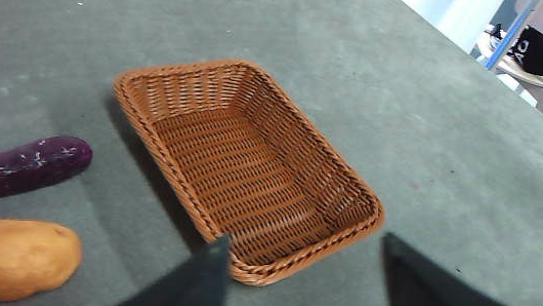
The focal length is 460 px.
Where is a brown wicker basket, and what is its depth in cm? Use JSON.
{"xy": [250, 168], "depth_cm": 56.0}
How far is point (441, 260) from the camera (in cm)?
56.4
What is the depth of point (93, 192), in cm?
47.1
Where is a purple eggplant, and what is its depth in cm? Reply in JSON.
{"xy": [40, 163], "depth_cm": 43.4}
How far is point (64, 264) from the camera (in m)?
0.368
